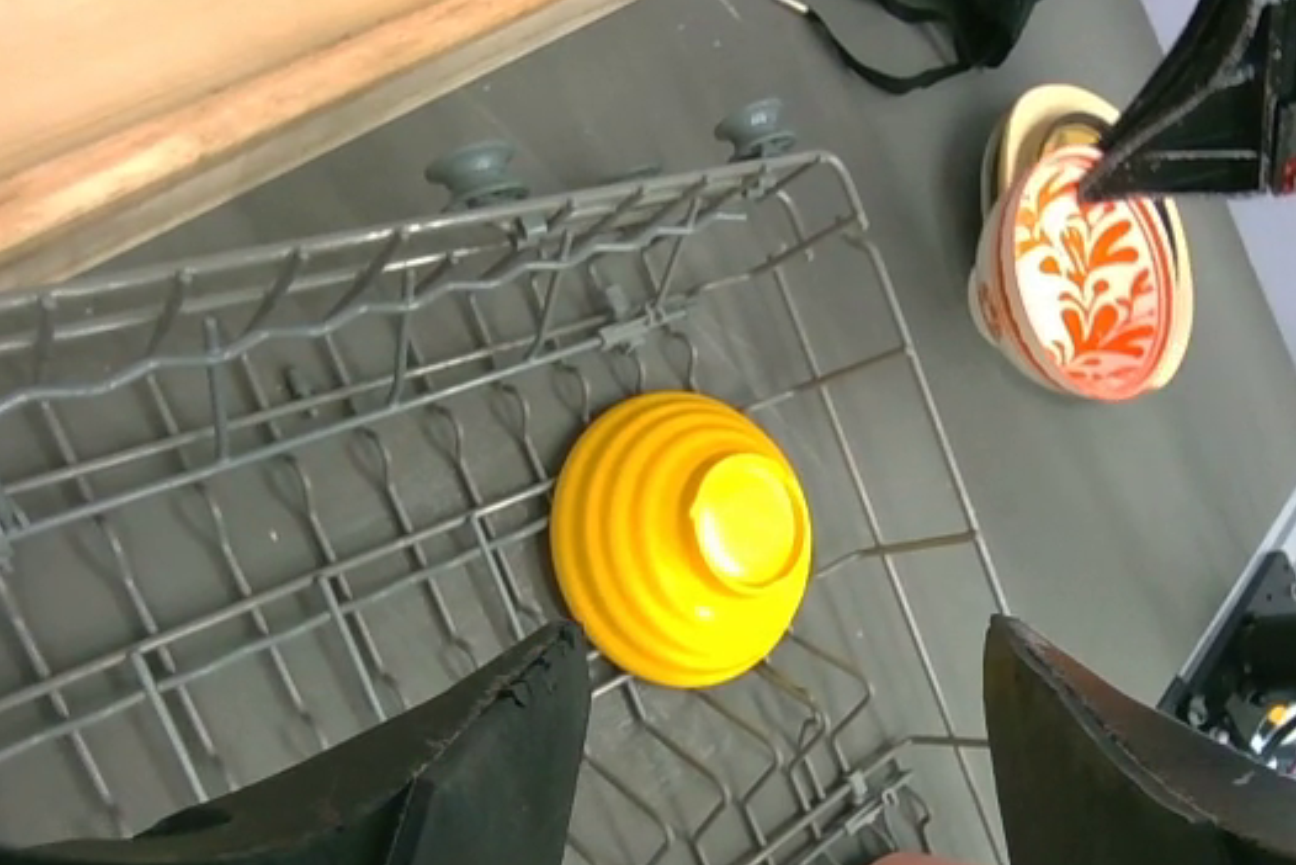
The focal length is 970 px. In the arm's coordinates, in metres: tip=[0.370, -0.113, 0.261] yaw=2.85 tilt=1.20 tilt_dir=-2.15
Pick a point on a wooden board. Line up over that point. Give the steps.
Wooden board: at (163, 67)
Going straight down, the gripper lands at: (391, 701)
Error right in the picture ≈ -0.098 m
Error up in the picture ≈ 0.207 m
Picture right, in the arm's axes = (cos(yaw), sin(yaw)) = (cos(2.85), sin(2.85)) = (-0.958, 0.287)
Picture up, in the arm's axes = (-sin(yaw), cos(yaw)) = (-0.287, -0.958)
Move = error right × picture right + error up × picture up = -0.098 × (-0.958, 0.287) + 0.207 × (-0.287, -0.958) = (0.034, -0.226) m
Target = tip + move = (0.370, -0.113) + (0.034, -0.226) = (0.404, -0.339) m
Distance to move = √(0.034² + (-0.226)²) = 0.229 m
Lined up before moving (within 0.02 m)? 0.229 ≥ 0.02, so no
